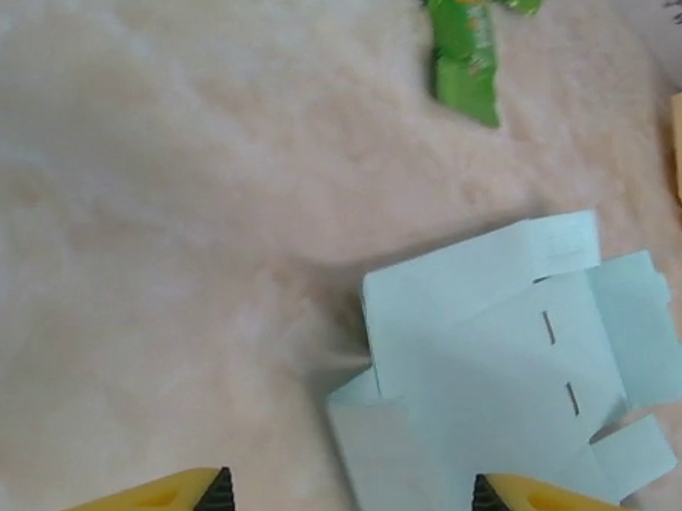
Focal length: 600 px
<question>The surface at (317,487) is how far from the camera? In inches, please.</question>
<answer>The surface at (317,487) sits about 8.7 in away.</answer>
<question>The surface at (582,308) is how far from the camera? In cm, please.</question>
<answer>Maybe 36.7 cm.</answer>
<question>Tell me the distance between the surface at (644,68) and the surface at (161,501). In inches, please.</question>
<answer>Estimated: 25.4 in.</answer>
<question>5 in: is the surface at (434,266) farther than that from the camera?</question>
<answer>Yes.</answer>
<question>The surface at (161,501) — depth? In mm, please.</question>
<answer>It's 78 mm away.</answer>
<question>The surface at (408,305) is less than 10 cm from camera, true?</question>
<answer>No.</answer>
